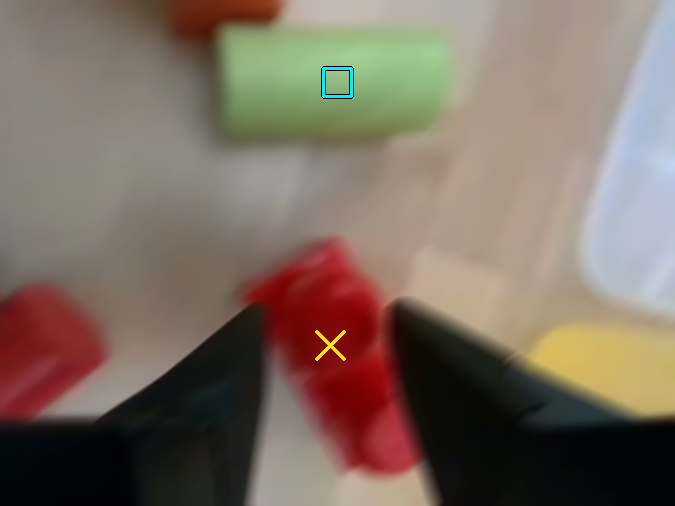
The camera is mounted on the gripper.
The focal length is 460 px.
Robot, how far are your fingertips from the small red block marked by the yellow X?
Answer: 0.012 m.
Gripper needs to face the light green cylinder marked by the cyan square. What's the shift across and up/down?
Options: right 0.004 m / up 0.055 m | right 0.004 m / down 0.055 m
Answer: right 0.004 m / up 0.055 m
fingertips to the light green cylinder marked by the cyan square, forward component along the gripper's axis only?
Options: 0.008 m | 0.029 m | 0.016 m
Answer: 0.029 m
